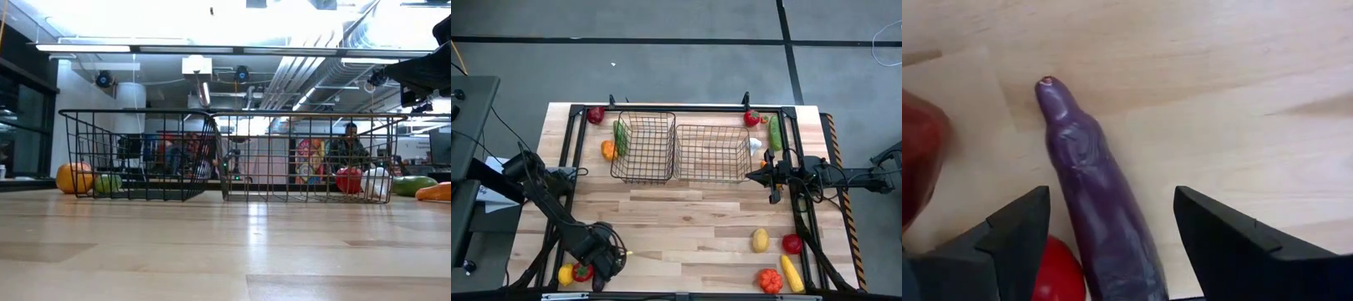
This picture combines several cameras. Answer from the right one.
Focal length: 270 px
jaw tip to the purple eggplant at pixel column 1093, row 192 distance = 1 cm
